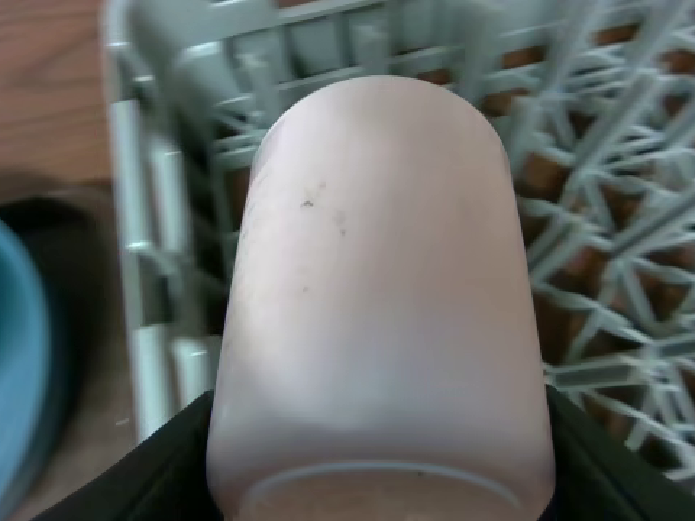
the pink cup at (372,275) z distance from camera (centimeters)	7.5
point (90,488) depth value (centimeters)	7.1
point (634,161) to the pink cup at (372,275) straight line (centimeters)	23.9
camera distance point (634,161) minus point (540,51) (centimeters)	-3.7
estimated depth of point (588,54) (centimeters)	27.4
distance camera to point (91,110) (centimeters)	31.7
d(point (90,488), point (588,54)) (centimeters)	31.6
